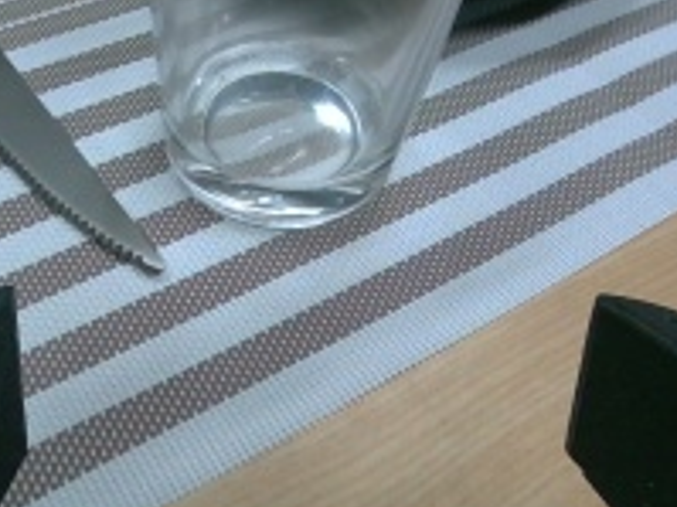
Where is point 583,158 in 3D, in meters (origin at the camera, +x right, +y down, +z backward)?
(0.071, -0.027, -0.232)

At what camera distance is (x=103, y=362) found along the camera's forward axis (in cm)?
16.5

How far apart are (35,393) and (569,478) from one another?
0.121 m

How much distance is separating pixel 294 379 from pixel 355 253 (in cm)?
4.1

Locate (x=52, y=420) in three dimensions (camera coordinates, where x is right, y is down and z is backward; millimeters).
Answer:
(-63, 37, -154)

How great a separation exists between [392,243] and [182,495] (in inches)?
3.45

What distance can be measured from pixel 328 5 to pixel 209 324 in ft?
0.253

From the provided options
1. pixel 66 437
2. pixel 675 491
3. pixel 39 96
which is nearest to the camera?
pixel 675 491

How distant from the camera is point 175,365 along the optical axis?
168 mm

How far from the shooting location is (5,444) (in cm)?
8.6

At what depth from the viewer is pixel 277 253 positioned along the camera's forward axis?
19.2 cm

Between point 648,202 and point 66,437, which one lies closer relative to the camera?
point 66,437

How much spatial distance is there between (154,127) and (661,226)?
14.6 cm

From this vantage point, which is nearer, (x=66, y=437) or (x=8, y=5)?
(x=66, y=437)

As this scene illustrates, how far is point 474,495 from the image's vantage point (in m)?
0.163

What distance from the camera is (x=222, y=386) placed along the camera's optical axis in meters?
0.167

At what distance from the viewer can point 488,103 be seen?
9.47 inches

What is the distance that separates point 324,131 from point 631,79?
0.432 feet

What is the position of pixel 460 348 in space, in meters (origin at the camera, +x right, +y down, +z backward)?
(0.029, 0.024, -0.185)

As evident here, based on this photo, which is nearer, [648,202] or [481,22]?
[648,202]

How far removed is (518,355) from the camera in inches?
7.37

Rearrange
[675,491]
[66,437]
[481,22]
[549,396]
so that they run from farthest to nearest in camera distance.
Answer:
[481,22]
[549,396]
[66,437]
[675,491]

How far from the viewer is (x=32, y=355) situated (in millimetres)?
163
